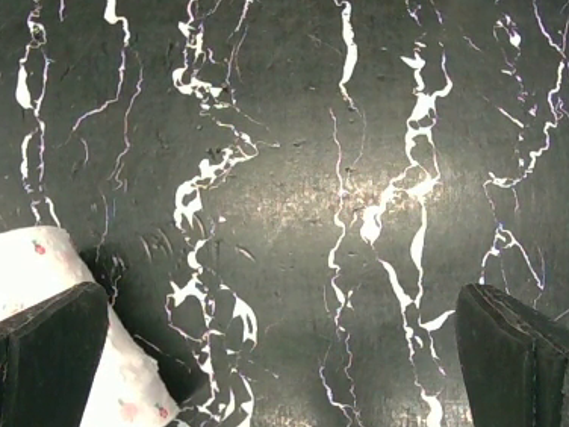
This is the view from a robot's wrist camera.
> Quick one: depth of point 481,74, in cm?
approximately 33.0 cm
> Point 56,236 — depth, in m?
approximately 0.299 m
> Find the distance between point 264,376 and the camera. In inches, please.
approximately 13.1 in
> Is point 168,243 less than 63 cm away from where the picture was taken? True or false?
true
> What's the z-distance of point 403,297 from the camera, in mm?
approximately 325 mm
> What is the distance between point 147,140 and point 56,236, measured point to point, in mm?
approximately 84 mm
